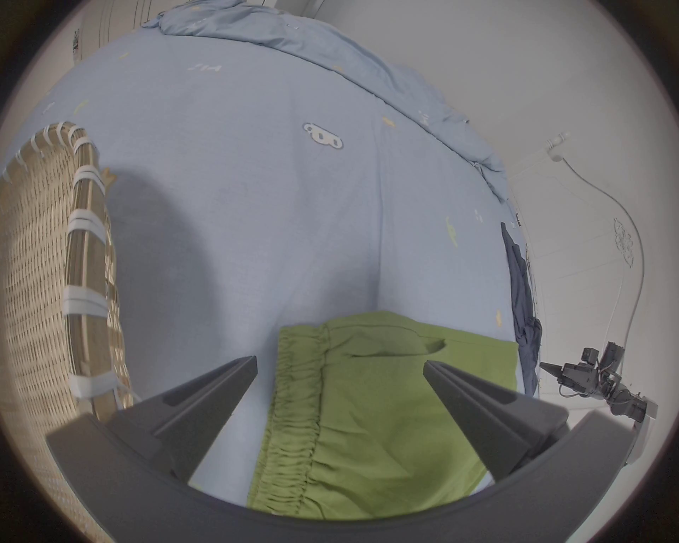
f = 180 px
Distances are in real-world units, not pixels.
distance from the spot at pixel (270, 374) to the spot at pixel (190, 359)	2.1 inches
camera-nearest of the spot at pixel (406, 184) and the spot at pixel (190, 359)	the spot at pixel (190, 359)
nearer item, the spot at pixel (318, 249) vs the spot at pixel (270, 374)	the spot at pixel (270, 374)
the spot at pixel (419, 186) camera depth	10.0 inches
distance camera to the spot at pixel (503, 271)	15.0 inches
d(the spot at pixel (406, 184), the spot at pixel (503, 271))	15.2 inches
real distance the spot at pixel (419, 186) to the spot at pixel (293, 367)	11.3 inches
viewer distance to the spot at pixel (293, 367)	4.1 inches
